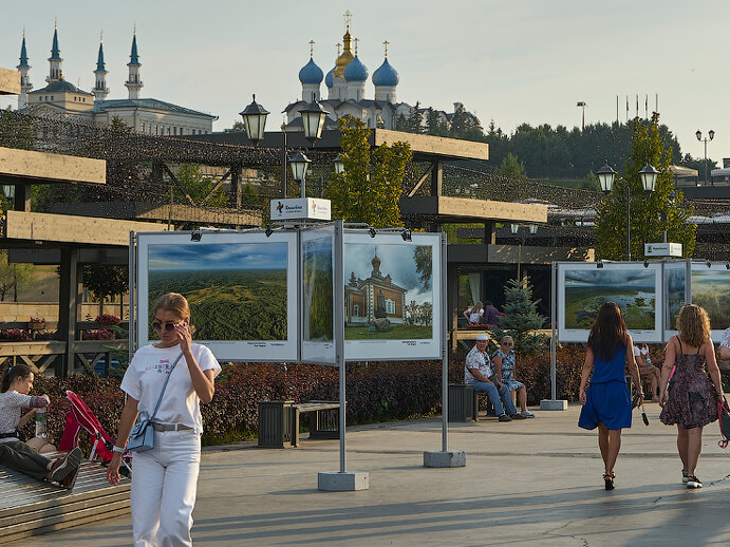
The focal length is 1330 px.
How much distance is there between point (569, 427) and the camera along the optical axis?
67.1 ft

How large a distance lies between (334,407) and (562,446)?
314cm

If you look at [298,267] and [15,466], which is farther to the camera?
[298,267]

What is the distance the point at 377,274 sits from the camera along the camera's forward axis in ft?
48.3

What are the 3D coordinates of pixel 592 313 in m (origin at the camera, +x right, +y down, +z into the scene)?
(4.21, 0.73, 24.80)

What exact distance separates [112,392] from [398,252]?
428 cm

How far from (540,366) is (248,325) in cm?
1217

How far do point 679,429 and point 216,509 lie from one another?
181 inches

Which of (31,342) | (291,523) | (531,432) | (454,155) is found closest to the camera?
(291,523)

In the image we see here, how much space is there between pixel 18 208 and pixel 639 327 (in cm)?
1576

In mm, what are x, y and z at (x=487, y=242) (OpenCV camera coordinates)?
(4145, -1056, 45202)

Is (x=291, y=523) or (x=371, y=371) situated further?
(x=371, y=371)

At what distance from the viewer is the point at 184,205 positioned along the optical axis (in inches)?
1565

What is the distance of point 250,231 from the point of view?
47.9 ft

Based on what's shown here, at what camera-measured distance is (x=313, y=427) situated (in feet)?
63.3

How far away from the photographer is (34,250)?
3713 cm

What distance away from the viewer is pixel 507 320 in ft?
94.0

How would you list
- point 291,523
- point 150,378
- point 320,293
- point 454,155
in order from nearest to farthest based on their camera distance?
point 150,378 < point 291,523 < point 320,293 < point 454,155

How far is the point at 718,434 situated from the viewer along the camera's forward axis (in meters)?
18.7

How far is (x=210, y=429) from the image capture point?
1765cm

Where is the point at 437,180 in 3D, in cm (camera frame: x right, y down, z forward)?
(233, -298, 4258)

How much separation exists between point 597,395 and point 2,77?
64.7 ft

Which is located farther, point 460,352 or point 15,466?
point 460,352
